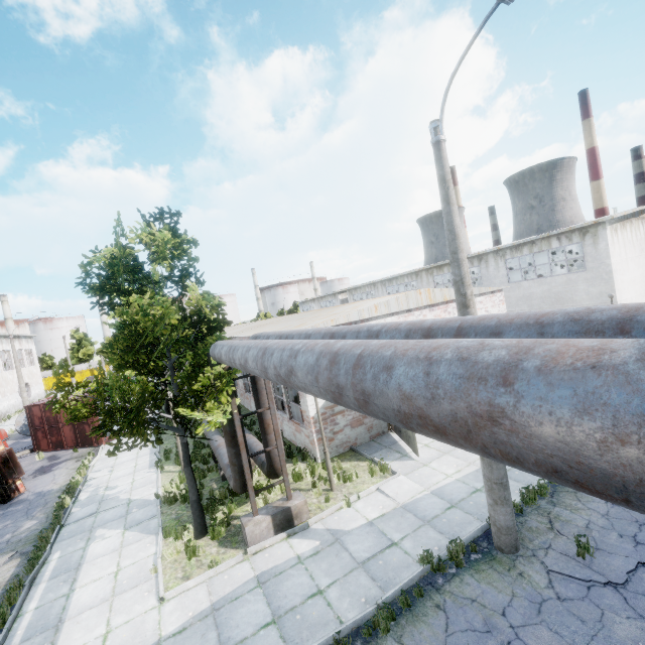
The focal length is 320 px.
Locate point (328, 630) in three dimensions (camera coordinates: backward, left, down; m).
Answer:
(-5.81, -0.10, 5.55)

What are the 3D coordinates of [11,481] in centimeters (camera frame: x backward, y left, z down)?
(-1417, 1366, 698)

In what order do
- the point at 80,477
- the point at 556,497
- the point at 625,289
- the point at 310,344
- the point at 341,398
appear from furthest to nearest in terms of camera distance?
the point at 625,289
the point at 80,477
the point at 556,497
the point at 310,344
the point at 341,398

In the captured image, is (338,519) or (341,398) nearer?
(341,398)

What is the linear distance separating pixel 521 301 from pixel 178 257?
27.0 m

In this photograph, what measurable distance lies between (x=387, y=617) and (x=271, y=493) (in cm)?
553

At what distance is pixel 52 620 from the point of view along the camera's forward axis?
719 cm

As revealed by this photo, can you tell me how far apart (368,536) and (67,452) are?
20.8 metres

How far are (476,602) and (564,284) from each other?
2463 cm

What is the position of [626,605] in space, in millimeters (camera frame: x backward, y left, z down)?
(-5301, -4994, 4646)

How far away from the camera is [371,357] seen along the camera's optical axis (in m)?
2.15

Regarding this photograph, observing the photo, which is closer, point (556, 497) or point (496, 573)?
point (496, 573)

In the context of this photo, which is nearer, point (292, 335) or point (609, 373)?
point (609, 373)

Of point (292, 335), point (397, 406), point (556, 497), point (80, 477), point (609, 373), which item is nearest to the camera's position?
point (609, 373)

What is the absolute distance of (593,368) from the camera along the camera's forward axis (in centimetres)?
107

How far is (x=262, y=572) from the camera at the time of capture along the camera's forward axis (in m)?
7.42

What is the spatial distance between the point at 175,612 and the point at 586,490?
8.88 m

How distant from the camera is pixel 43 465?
18.1m

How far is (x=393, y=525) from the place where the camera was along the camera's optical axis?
8.15 meters

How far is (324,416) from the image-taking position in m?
12.4

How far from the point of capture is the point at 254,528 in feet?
27.3

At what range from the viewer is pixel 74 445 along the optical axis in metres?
20.1

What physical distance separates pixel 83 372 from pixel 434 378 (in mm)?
79112
